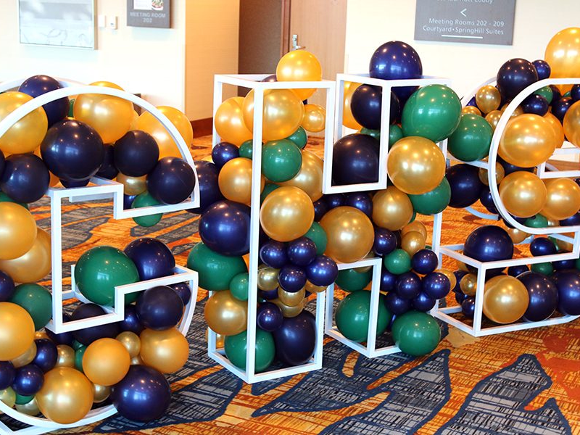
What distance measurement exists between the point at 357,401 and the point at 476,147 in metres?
1.27

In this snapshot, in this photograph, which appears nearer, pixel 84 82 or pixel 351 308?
pixel 351 308

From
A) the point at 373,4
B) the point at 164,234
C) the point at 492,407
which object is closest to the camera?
the point at 492,407

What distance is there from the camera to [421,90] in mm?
3174

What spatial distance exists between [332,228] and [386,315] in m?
0.60

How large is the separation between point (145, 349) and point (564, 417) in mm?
1617

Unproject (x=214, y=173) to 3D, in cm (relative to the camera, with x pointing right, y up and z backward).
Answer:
(-31, 18, -315)

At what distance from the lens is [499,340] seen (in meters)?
3.75

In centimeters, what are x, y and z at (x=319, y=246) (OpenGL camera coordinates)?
(12, -12, -314)

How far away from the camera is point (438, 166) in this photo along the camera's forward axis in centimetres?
316

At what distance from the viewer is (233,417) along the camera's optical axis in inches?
114

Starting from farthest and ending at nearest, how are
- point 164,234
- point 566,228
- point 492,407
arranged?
point 164,234, point 566,228, point 492,407

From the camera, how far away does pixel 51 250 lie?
257 centimetres

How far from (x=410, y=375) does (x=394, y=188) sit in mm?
807

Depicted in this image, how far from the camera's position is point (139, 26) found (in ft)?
28.7

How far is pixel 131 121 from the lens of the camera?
276cm

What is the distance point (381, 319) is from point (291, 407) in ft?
2.40

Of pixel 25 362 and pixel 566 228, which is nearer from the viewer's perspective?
pixel 25 362

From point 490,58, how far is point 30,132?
19.6 feet

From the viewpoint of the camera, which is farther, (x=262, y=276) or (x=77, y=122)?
(x=262, y=276)

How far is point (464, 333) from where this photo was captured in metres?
3.81

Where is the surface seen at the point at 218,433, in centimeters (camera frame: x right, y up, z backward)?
(-25, -77, -277)

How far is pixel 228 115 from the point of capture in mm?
3159
